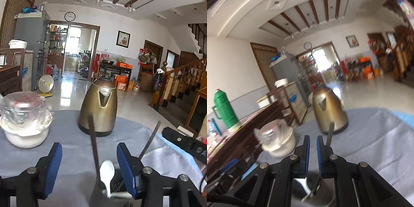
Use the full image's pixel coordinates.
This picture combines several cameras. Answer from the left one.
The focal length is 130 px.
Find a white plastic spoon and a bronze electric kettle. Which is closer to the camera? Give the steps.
White plastic spoon: pixel (107, 173), depth ~ 20.2 cm
Bronze electric kettle: pixel (99, 107), depth ~ 45.7 cm
Compare the depths: 20.2 < 45.7
Answer: white plastic spoon
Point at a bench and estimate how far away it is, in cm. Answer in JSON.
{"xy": [67, 164], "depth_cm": 34.7}
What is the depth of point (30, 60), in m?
2.149
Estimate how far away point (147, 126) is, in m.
2.057
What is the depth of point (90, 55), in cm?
429.9
